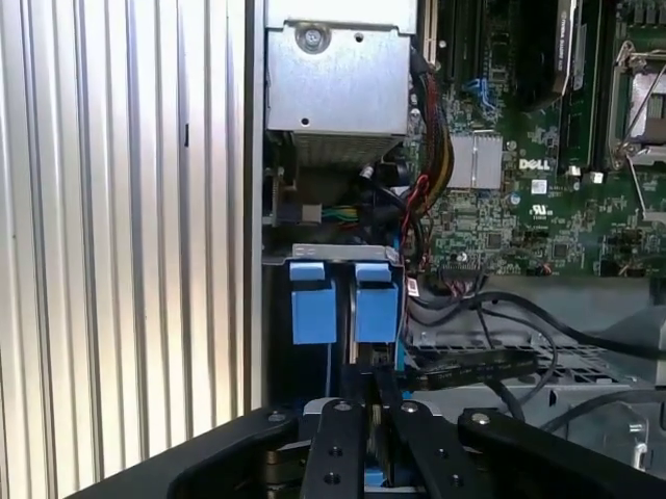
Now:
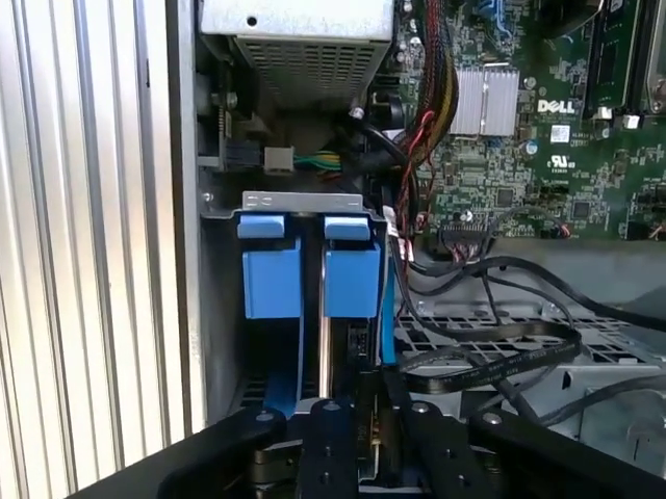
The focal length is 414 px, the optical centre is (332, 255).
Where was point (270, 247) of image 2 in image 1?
[312, 287]
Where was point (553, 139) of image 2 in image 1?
[533, 191]
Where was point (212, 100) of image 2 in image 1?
[266, 172]
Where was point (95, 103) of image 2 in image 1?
[141, 161]
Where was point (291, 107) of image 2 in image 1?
[313, 167]
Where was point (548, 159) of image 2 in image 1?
[530, 208]
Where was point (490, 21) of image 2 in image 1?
[477, 96]
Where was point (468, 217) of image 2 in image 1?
[463, 258]
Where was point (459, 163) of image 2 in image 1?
[454, 212]
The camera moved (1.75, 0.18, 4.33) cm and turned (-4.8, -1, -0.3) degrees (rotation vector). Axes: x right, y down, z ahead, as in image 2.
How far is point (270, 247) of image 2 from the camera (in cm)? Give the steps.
Same point in image 1: (312, 287)
Lens distortion: small
Corrected for the turn = (312, 287) rotated by (4.8, 1, 0.3) degrees = (319, 252)
Disparity in x = 319 - 270 = 49 px
Pixels from centre = 319 - 332 = -13 px
Depth = (focal length * move right - pixels from centre * move ahead) / disparity = (414 * 1.75 - (-13) * 4.33) / 49 = (724.5 - (-56.29)) / 49 = 780.79 / 49 = 15.9 cm
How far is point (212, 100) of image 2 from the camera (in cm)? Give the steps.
Same point in image 1: (266, 172)
Lens distortion: small
Corrected for the turn = (266, 172) rotated by (4.8, 1, 0.3) degrees = (273, 135)
Disparity in x = 273 - 212 = 61 px
Pixels from centre = 273 - 332 = -59 px
Depth = (focal length * move right - pixels from centre * move ahead) / disparity = (414 * 1.75 - (-59) * 4.33) / 61 = (724.5 - (-255.47)) / 61 = 979.97 / 61 = 16.1 cm
